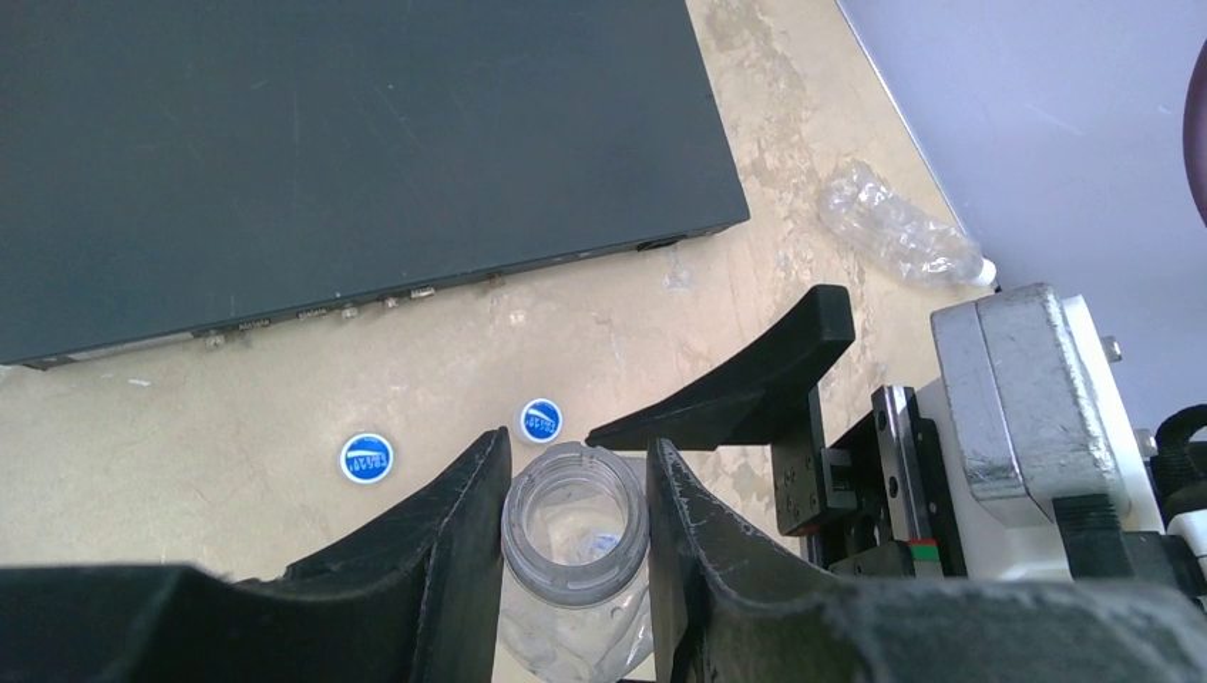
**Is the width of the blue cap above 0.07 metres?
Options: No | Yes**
No

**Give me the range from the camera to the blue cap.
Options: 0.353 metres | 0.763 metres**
0.353 metres

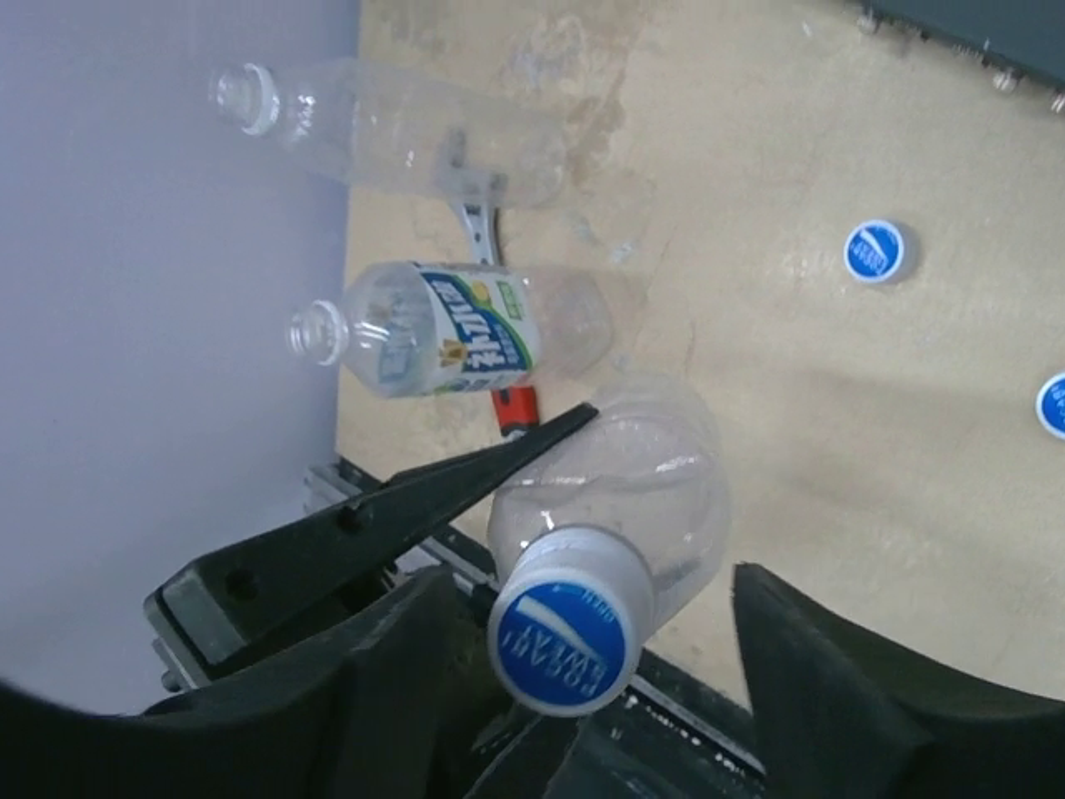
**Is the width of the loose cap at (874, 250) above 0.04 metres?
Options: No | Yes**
No

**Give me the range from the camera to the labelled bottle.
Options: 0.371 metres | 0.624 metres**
0.371 metres

